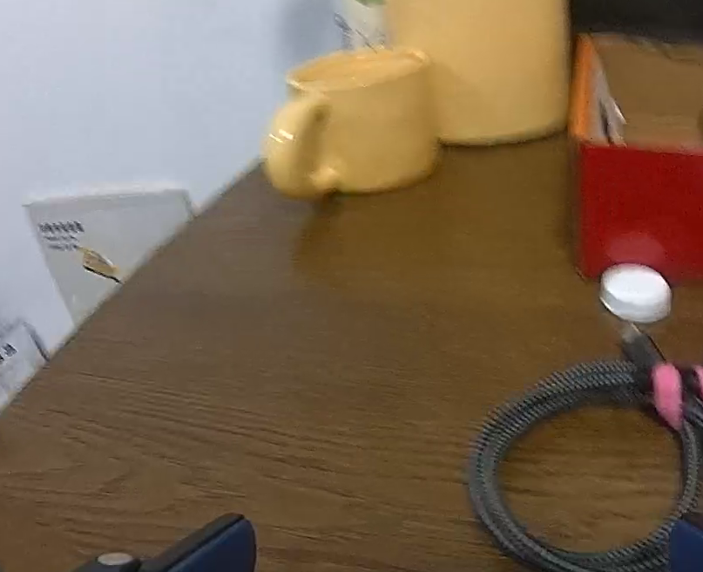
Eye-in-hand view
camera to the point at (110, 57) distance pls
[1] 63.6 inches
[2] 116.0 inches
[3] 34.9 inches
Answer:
[3] 34.9 inches
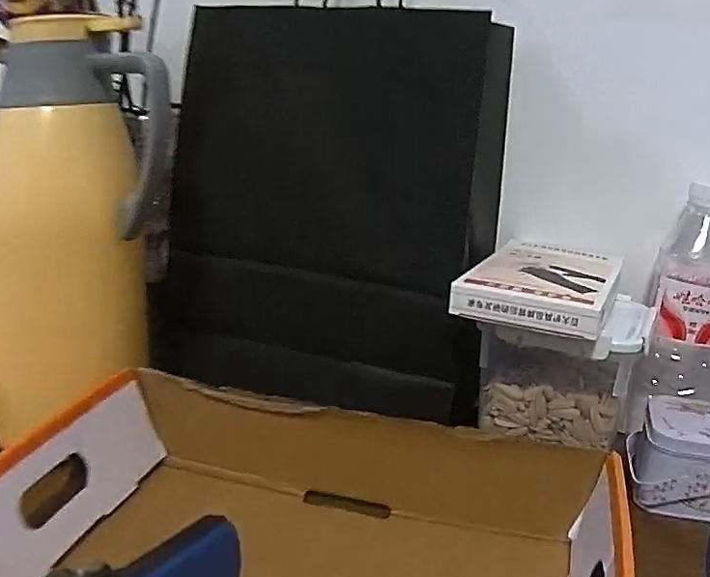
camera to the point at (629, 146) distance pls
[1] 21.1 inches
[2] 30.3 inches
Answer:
[1] 21.1 inches
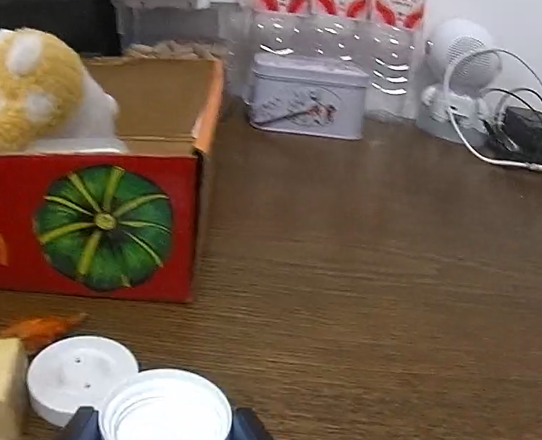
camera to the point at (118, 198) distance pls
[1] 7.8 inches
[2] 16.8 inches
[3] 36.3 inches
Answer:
[1] 7.8 inches
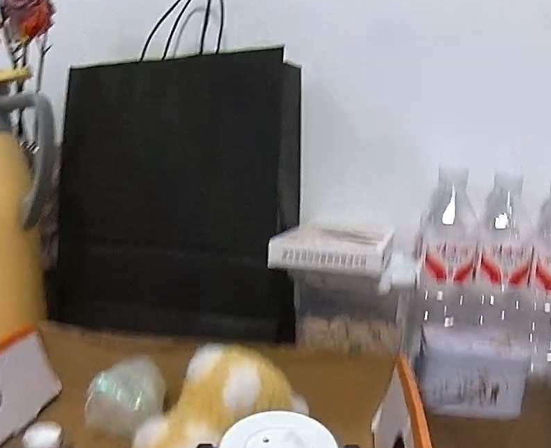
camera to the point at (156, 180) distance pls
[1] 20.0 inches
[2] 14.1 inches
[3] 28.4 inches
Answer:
[1] 20.0 inches
